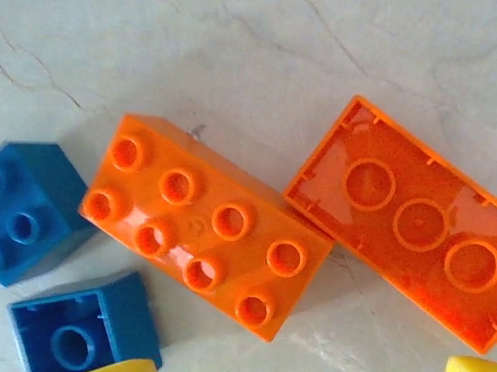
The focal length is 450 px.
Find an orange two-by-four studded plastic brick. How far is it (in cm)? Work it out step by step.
Position in the image: (439, 238)
Endpoints: (388, 279), (466, 177)
Span in pixels = √((466 − 388)² + (279 − 177)²) = 128 px
Physical span ≈ 3.1 cm
Distance from the camera = focal length × physical span / span in pixels = 450 × 3.1 / 128 = 10.9 cm
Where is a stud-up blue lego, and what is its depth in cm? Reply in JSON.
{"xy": [15, 212], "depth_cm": 12.4}
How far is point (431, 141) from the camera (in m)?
0.117
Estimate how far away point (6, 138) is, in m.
0.146
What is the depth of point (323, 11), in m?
0.119
